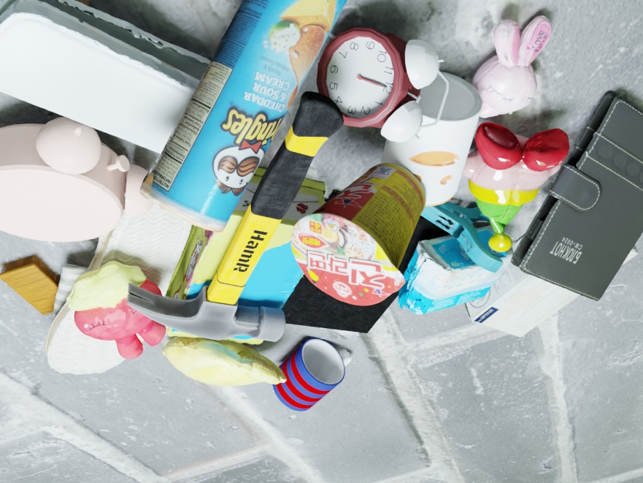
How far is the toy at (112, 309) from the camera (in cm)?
71.1
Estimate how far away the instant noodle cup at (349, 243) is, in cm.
61.5
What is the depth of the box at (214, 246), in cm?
74.3
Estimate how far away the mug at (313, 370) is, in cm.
95.8
